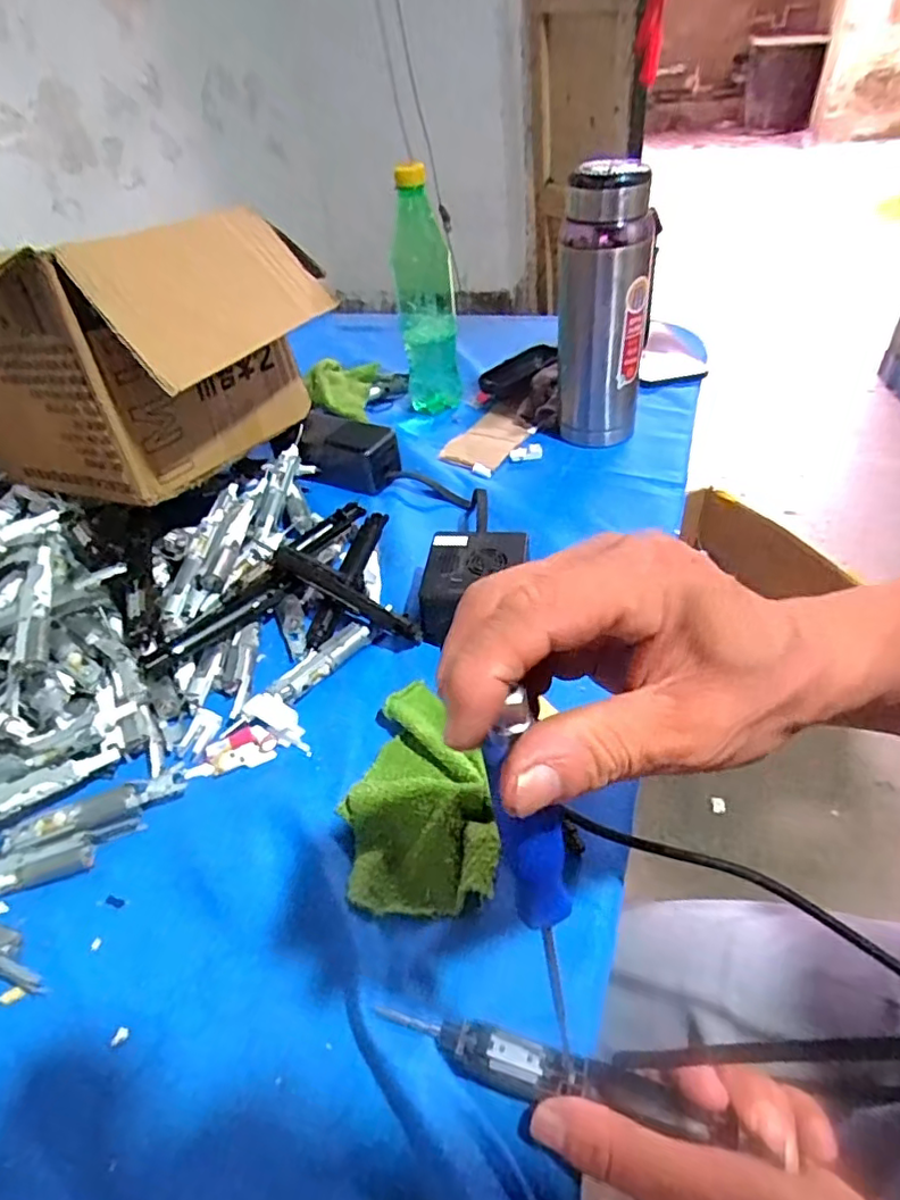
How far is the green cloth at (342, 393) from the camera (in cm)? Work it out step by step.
Opposite edges: (304, 377), (379, 377)
Physical size ~ 8.9 cm
Size in the image = 379 - 304 = 75 px
Focal length ~ 650 px
Depth = focal length * physical size / size in the image = 650 * 8.9 / 75 = 77.1 cm
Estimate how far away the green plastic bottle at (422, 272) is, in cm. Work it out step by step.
Opposite edges: (409, 161), (439, 414)
Physical size ~ 27.1 cm
Size in the image = sqrt((439 - 409)**2 + (414 - 161)**2) = 255 px
Depth = focal length * physical size / size in the image = 650 * 27.1 / 255 = 69.1 cm
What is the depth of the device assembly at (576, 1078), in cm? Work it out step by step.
Opposite edges: (380, 1016), (722, 1126)
Physical size ~ 15.5 cm
Size in the image = sqrt((722 - 380)**2 + (1126 - 1016)**2) = 359 px
Depth = focal length * physical size / size in the image = 650 * 15.5 / 359 = 28.1 cm
